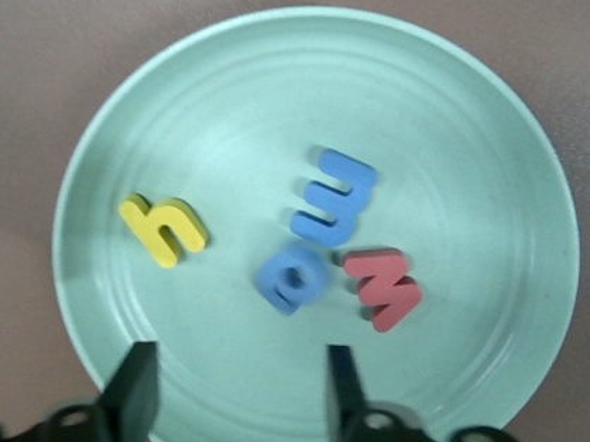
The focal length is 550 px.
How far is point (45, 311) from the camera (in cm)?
25.0
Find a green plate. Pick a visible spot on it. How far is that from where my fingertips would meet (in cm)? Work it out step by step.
Where the fingertips would meet: pixel (241, 389), depth ≈ 16.4 cm
Green plate: pixel (222, 123), depth ≈ 21.7 cm
Ahead = object depth - fingertip depth = 21.7 - 16.4 = 5.3 cm
Right of the fingertips ≈ -1.1 cm
Down from the fingertips ≈ -8.6 cm
Straight-line distance = √(ahead² + right² + down²) = √(5.3² + (-1.1)² + (-8.6)²) = 10.2 cm
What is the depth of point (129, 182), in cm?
22.1
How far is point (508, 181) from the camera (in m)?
0.207
